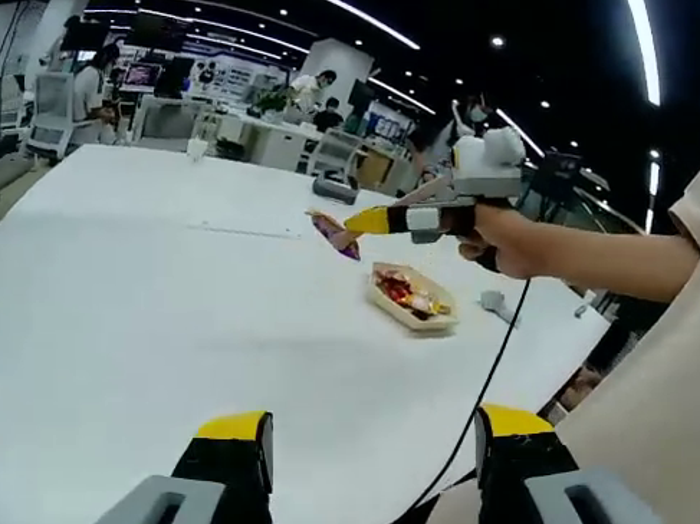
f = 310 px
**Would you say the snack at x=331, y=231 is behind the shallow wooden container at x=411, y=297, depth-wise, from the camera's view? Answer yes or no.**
no

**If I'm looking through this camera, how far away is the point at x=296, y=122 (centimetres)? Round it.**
Its depth is about 370 cm.

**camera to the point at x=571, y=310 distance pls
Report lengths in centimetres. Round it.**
109 cm from the camera.

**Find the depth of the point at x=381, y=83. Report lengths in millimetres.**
The point at x=381, y=83 sits about 5175 mm away.

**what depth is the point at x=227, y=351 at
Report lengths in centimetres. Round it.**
Estimated at 34 cm.

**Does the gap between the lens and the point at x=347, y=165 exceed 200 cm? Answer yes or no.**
yes

